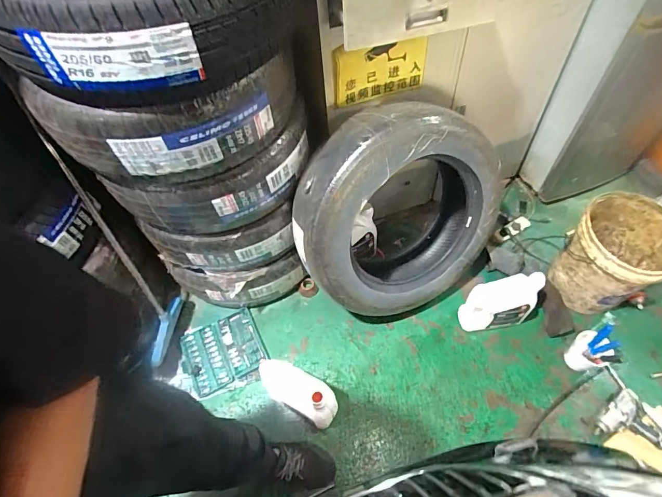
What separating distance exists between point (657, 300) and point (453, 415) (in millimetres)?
872

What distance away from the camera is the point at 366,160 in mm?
1040

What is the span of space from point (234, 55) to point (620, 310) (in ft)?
4.967

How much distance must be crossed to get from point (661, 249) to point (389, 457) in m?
1.119

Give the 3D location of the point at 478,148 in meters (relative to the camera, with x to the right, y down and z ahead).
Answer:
(0.432, -0.290, 1.103)

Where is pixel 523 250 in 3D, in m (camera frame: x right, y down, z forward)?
(0.805, 0.008, 1.561)

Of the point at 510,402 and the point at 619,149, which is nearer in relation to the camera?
the point at 510,402

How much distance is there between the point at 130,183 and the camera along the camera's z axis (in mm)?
979

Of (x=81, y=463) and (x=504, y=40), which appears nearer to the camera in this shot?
(x=81, y=463)

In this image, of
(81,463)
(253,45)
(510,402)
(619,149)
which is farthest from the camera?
(619,149)

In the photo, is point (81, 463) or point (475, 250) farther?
point (475, 250)

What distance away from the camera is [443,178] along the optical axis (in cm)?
155.1

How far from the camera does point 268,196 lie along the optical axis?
3.692 feet

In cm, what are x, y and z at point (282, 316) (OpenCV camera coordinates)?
(-17.8, 26.0, 151.5)

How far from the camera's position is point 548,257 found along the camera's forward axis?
60.44 inches

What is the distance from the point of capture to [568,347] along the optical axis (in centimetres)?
130.7

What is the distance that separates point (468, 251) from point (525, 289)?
226mm

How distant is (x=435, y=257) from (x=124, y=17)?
47.05 inches

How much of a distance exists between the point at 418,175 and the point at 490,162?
1.352 ft

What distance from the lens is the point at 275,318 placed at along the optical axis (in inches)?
59.69

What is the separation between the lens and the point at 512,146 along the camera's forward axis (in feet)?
5.311

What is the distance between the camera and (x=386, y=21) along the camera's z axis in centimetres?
88.6

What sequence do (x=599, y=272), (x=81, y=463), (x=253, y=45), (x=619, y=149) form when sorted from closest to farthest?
(x=81, y=463)
(x=253, y=45)
(x=599, y=272)
(x=619, y=149)
